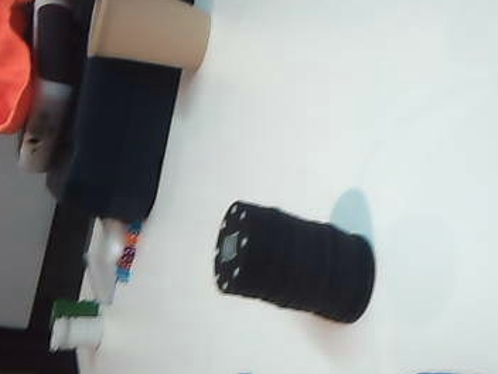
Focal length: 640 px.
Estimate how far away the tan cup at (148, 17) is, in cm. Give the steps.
Actual size ≈ 9.8 cm
Opposite edges: (94, 10), (210, 27)
Size in pixels = √((210 - 94)² + (27 - 10)²) = 117 px
Depth = focal length × actual size / size in pixels = 640 × 9.8 / 117 = 53.6 cm
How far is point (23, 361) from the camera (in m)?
2.78
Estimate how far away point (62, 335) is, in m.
0.76
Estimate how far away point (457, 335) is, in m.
0.21
